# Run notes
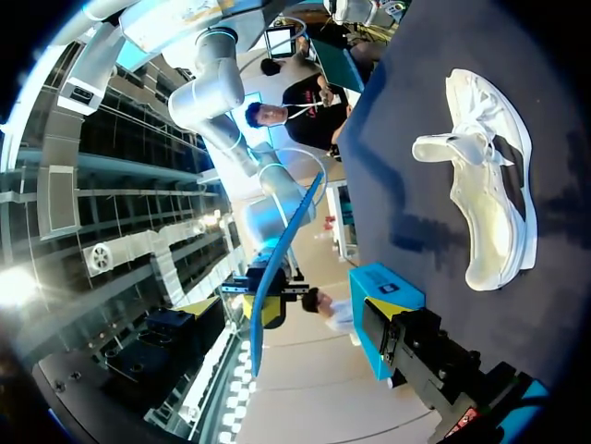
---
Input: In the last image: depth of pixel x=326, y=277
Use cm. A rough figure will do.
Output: 265
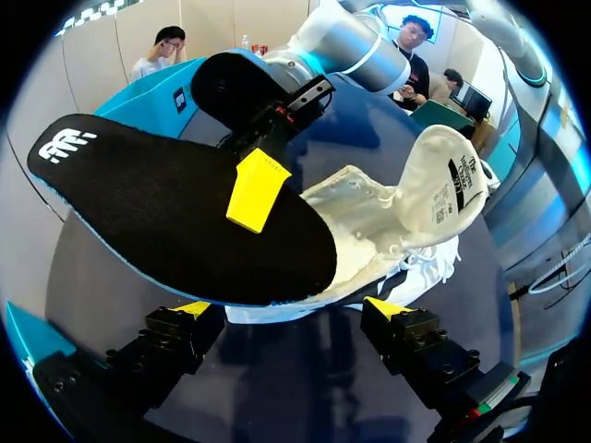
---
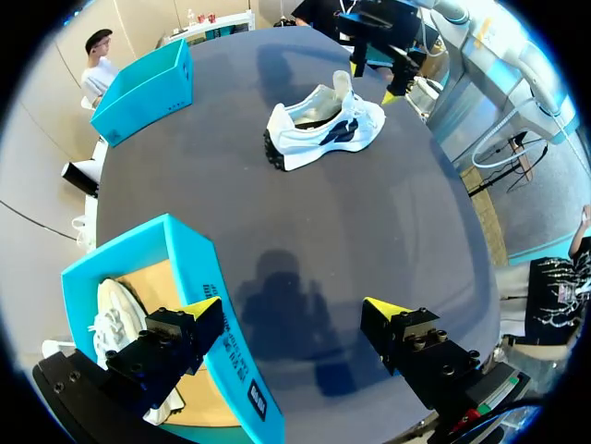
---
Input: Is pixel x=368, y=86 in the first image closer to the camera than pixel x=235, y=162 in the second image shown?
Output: no
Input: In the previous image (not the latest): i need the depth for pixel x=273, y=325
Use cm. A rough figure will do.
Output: 18
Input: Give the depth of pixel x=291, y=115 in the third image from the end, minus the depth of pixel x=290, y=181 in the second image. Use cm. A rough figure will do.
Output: 97
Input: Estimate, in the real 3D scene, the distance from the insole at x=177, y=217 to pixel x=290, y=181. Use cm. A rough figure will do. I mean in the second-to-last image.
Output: 22
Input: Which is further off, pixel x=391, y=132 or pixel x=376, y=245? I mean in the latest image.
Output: pixel x=391, y=132
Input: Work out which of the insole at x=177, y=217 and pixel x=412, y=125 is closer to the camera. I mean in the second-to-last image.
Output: insole at x=177, y=217
